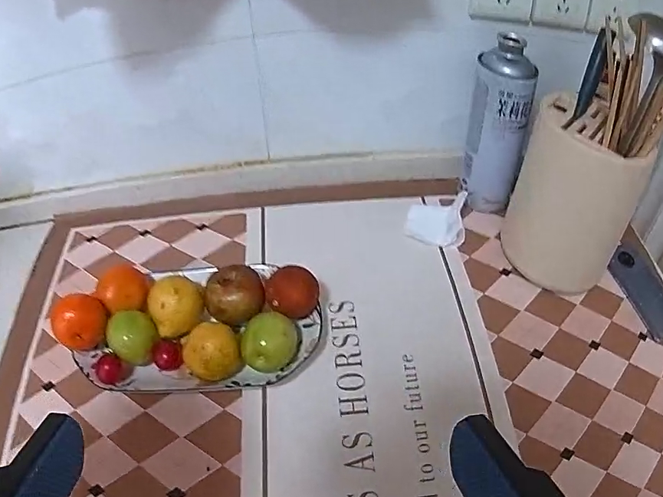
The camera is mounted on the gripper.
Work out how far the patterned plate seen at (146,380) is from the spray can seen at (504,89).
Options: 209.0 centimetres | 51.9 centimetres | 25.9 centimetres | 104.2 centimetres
51.9 centimetres
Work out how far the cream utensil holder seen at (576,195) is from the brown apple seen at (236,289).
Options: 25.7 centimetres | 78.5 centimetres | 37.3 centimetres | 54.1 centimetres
37.3 centimetres
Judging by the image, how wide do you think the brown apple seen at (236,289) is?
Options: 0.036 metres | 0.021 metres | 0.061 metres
0.061 metres
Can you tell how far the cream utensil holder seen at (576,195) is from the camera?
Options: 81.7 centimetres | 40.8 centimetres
40.8 centimetres
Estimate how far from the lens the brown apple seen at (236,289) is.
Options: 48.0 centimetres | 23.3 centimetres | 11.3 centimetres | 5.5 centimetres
48.0 centimetres
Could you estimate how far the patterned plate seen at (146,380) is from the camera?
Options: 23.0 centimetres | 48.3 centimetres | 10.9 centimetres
48.3 centimetres
